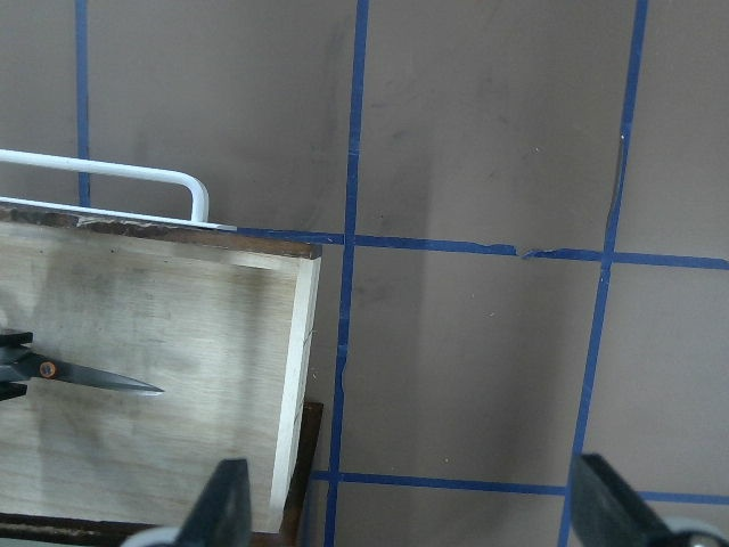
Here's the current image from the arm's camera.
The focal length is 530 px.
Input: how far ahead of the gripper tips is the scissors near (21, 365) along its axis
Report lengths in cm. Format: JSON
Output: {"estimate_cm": 20.3}
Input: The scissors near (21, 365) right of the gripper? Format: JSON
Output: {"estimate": false}
